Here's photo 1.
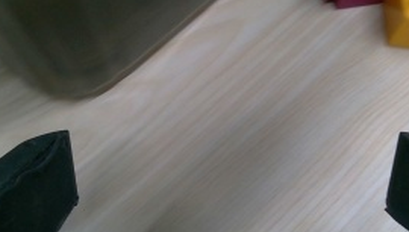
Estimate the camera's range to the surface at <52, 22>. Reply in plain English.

The distance between the camera and the surface at <52, 22> comes out to 110 mm.

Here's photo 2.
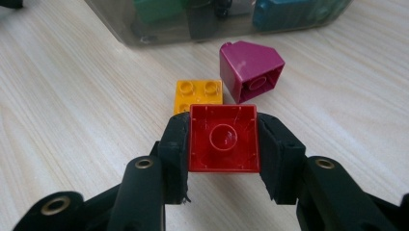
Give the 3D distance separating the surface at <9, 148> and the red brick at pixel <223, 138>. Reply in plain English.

The Euclidean distance from the surface at <9, 148> to the red brick at pixel <223, 138> measures 168 mm.

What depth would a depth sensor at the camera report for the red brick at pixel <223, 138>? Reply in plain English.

Judging by eye, the red brick at pixel <223, 138> is 92 mm from the camera.

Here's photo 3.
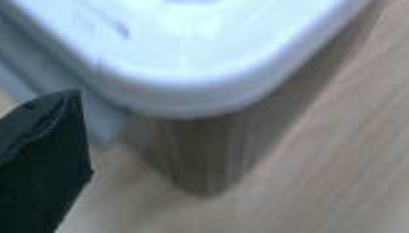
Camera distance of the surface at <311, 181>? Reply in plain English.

The camera is separated from the surface at <311, 181> by 237 mm.

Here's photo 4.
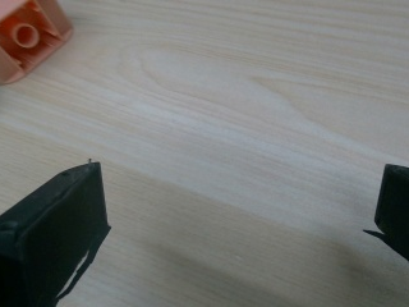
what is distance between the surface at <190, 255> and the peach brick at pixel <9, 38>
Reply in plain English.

distance from the surface at <190, 255> to the peach brick at pixel <9, 38> is roughly 154 mm

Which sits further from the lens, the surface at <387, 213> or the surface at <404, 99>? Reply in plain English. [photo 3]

Of the two, the surface at <404, 99> and the surface at <387, 213>, the farther is the surface at <404, 99>.

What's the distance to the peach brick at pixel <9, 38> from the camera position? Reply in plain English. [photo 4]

The range from the camera to the peach brick at pixel <9, 38> is 157 mm.

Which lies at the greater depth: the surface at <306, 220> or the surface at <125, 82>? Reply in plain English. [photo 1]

Of the surface at <306, 220> and the surface at <125, 82>, the camera is farther from the surface at <125, 82>.

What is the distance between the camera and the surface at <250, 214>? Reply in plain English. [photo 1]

The estimated depth of the surface at <250, 214> from the camera is 122 mm.

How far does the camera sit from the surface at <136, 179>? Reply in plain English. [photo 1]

The depth of the surface at <136, 179> is 129 mm.

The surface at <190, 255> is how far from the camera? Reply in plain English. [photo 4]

Along the camera's viewing axis, the surface at <190, 255> is 111 mm out.

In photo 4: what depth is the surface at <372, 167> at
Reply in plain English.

From the lens, the surface at <372, 167> is about 118 mm away.

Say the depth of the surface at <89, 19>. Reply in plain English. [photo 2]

The distance from the camera to the surface at <89, 19> is 204 mm.

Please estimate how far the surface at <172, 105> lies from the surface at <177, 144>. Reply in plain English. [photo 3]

The distance separating the surface at <172, 105> and the surface at <177, 144> is roughly 68 mm.

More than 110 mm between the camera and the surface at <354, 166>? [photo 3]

Yes

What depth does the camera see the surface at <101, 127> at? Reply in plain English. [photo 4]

Measured from the camera, the surface at <101, 127> is 145 mm away.

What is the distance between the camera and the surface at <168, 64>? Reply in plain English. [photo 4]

Measured from the camera, the surface at <168, 64> is 160 mm away.

